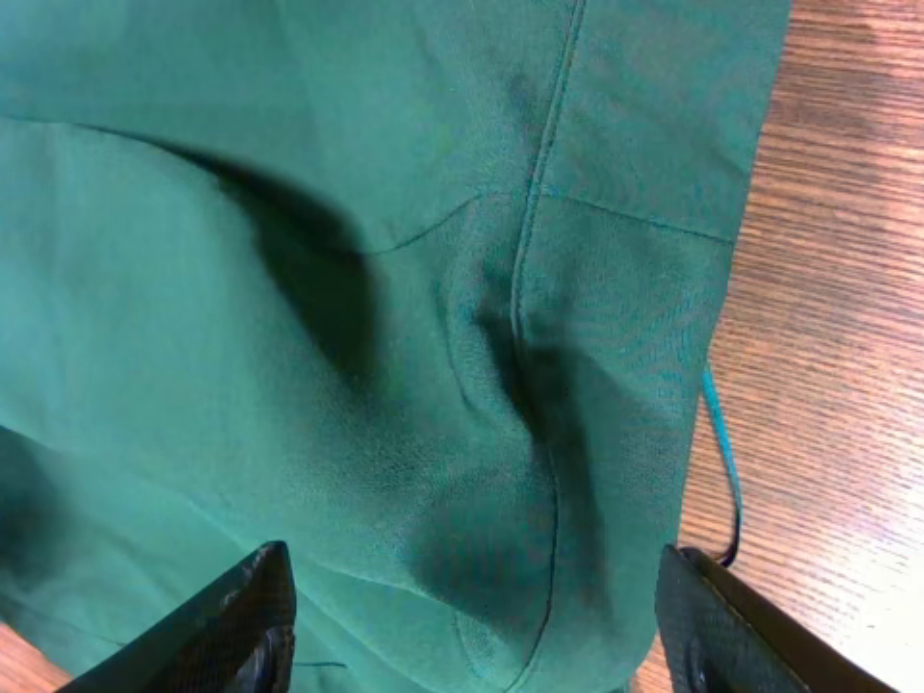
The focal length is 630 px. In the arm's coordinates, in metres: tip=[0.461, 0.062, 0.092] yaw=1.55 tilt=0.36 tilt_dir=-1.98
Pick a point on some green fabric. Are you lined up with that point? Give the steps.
Green fabric: pixel (307, 241)
Spot straight below the gripper: (595, 386)
Gap right in the picture: about -0.098 m
Gap up in the picture: about 0.034 m
Picture right, in the arm's axes = (cos(yaw), sin(yaw)) = (cos(1.55), sin(1.55)) = (0.021, 1.000)
Picture up, in the arm's axes = (-sin(yaw), cos(yaw)) = (-1.000, 0.021)
Move = gap right * picture right + gap up * picture up = -0.098 * (0.021, 1.000) + 0.034 * (-1.000, 0.021) = (-0.036, -0.097) m
New position = tip + move = (0.461, 0.062) + (-0.036, -0.097) = (0.425, -0.035) m
Distance to move = sqrt((-0.036)^2 + (-0.097)^2) = 0.103 m
Lined up (within 0.02 m)? 0.103 >= 0.02, so no
